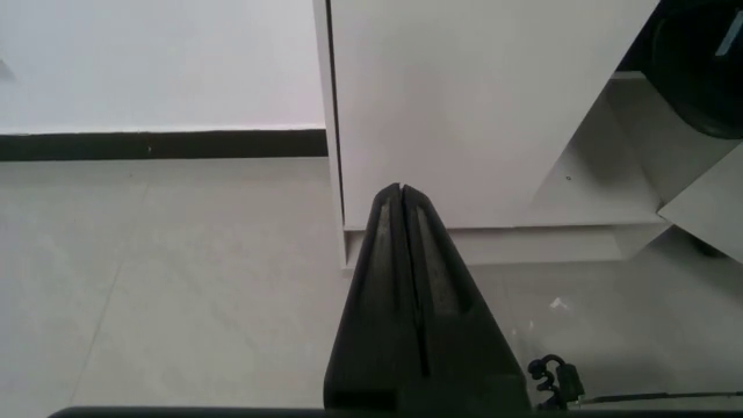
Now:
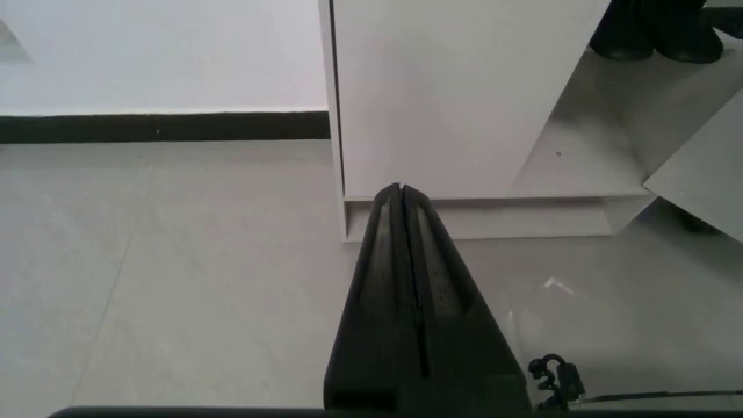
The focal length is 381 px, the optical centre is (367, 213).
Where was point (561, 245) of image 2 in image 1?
[570, 272]
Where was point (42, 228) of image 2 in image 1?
[27, 252]
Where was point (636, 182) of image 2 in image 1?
[651, 210]
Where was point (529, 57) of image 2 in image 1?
[545, 91]
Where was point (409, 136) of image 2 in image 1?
[412, 169]
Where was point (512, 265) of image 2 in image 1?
[519, 293]
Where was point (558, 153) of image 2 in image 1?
[569, 179]
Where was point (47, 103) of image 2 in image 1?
[33, 121]
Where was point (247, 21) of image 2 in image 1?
[242, 38]
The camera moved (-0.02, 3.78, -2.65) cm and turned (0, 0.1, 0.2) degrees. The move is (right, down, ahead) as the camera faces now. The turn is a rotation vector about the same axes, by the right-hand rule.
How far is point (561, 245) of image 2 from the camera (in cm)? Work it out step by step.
In image 1: (570, 272)
Lens distortion: small
Without the rotation = (570, 272) rotated by (0, -0.1, -0.2) degrees = (569, 271)
Parallax in y = 271 - 245 = 26 px
Pixels from centre = 271 - 213 = 58 px
Depth = (focal length × move down - pixels from centre × move ahead) / parallax = (381 × 3.78 - 58 × (-2.65)) / 26 = (1440.18 - (-153.7)) / 26 = 1593.88 / 26 = 61.3 cm
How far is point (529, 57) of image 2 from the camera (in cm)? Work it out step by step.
In image 1: (545, 91)
Lens distortion: small
Without the rotation = (545, 91) rotated by (0, -0.1, -0.2) degrees = (544, 90)
Parallax in y = 90 - 57 = 33 px
Pixels from centre = 90 - 213 = -123 px
Depth = (focal length × move down - pixels from centre × move ahead) / parallax = (381 × 3.78 - (-123) × (-2.65)) / 33 = (1440.18 - 325.95) / 33 = 1114.23 / 33 = 33.8 cm
